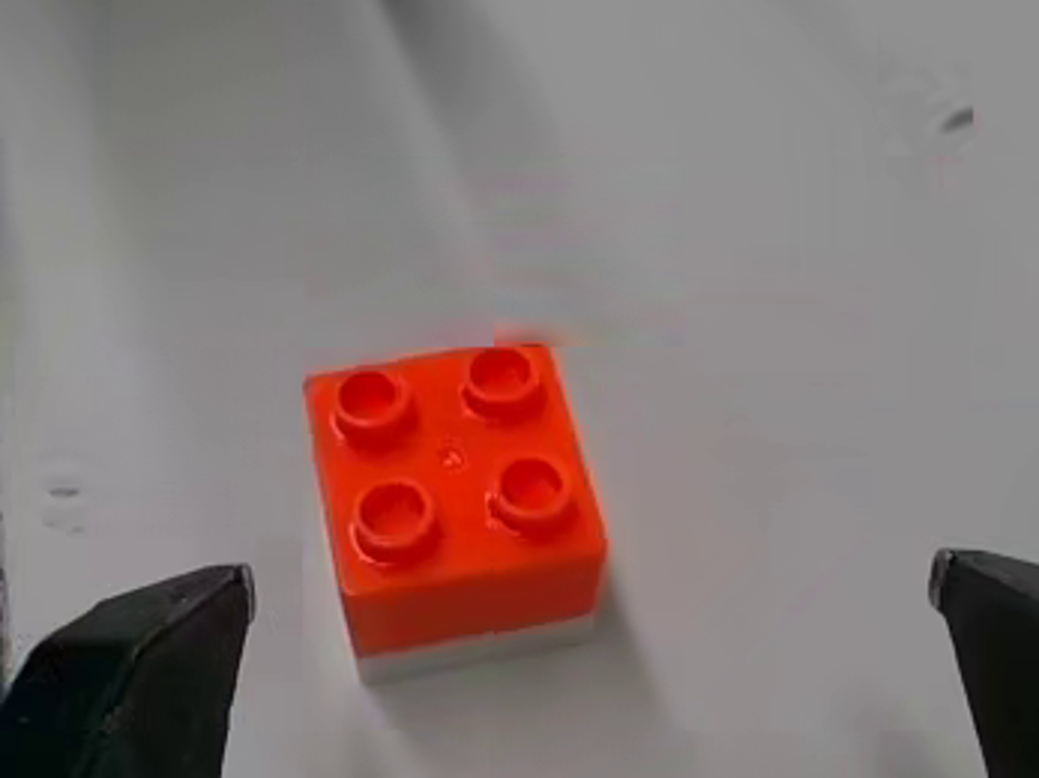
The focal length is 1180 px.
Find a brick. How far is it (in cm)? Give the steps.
Pixel: (453, 504)
Edge pixels: (432, 354), (486, 639)
Span in pixels = √((486 − 432)² + (639 − 354)²) = 290 px
Actual span ≈ 3.6 cm
Depth = focal length × actual span / span in pixels = 1180 × 3.6 / 290 = 14.6 cm
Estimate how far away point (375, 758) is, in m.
0.155
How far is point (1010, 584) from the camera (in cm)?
9.1
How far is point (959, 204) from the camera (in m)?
0.201
